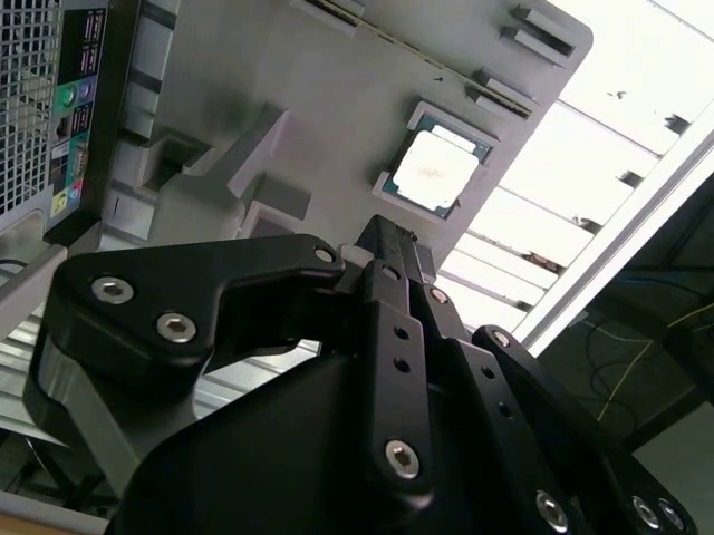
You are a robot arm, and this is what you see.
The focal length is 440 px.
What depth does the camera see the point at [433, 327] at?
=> The point at [433, 327] sits about 0.112 m away.
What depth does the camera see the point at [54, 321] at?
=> The point at [54, 321] sits about 0.070 m away.
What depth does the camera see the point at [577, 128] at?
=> The point at [577, 128] sits about 0.278 m away.
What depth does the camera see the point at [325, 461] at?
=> The point at [325, 461] sits about 0.066 m away.
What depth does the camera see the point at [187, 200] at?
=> The point at [187, 200] sits about 0.155 m away.
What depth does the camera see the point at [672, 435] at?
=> The point at [672, 435] sits about 1.555 m away.
